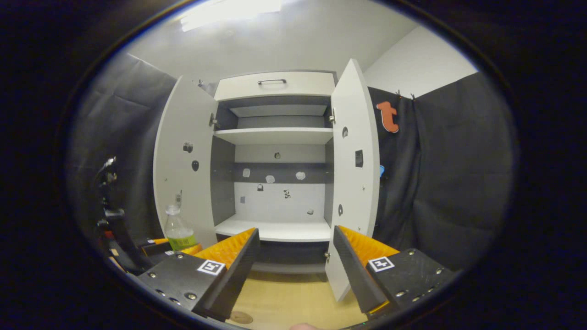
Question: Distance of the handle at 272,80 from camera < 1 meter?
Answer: yep

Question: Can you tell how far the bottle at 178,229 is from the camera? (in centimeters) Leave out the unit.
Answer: 27.8

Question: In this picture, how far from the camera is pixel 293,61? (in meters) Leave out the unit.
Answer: 1.663

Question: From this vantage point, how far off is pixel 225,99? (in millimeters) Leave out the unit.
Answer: 499

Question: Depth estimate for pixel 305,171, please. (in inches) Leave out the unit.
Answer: 29.5

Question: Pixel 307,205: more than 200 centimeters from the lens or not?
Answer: nope

